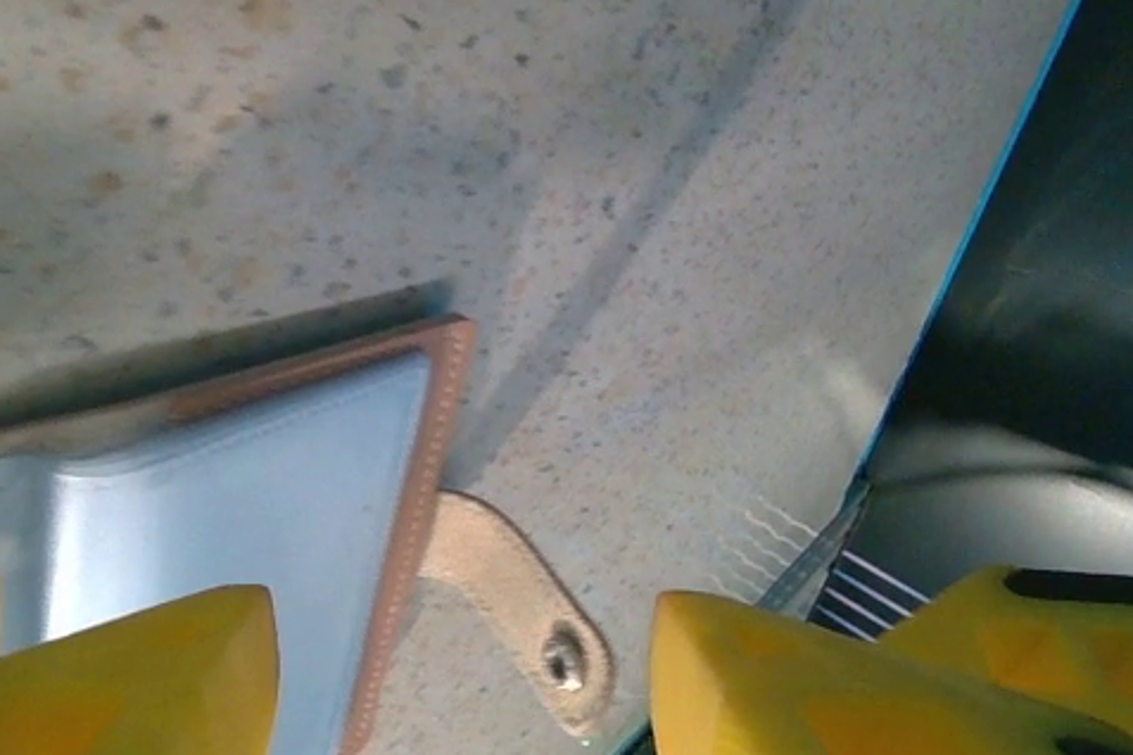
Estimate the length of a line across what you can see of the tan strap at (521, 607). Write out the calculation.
Physical size ≈ 4.7 cm
Edge pixels: (436, 515), (609, 702)
Apparent size = √((609 − 436)² + (702 − 515)²) = 255 px
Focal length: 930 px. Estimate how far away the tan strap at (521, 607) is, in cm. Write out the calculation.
Depth = focal length × physical size / apparent size = 930 × 4.7 / 255 = 17.1 cm
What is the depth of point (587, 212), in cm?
18.0
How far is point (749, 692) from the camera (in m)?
0.069
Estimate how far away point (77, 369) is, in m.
0.107
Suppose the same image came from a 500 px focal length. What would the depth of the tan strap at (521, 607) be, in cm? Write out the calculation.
Depth = focal length × physical size / apparent size = 500 × 4.7 / 255 = 9.2 cm
